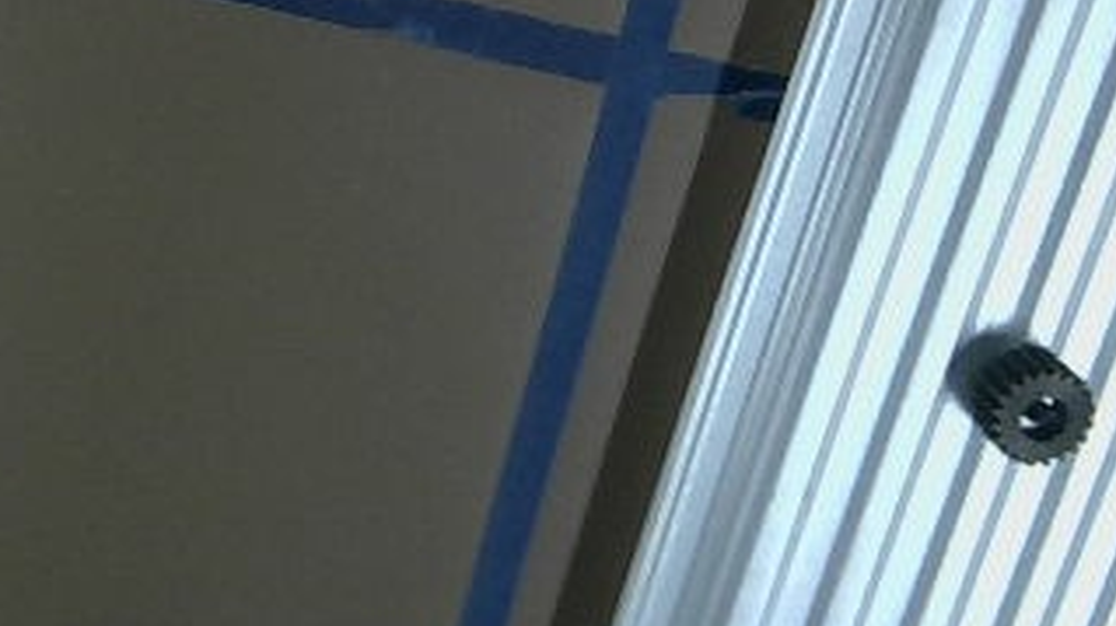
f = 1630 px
Estimate how far from the lens the small black bearing gear near (1019, 393) is.
Answer:
319 millimeters
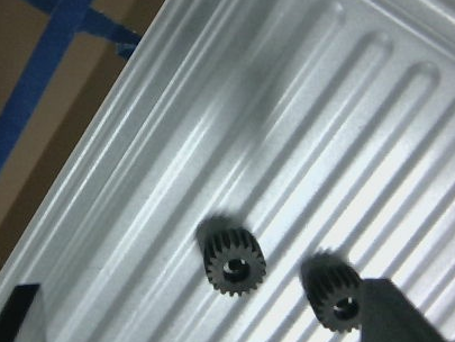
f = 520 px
Estimate how far from the lens the ribbed metal tray near (317, 92) is.
Answer:
182 millimeters
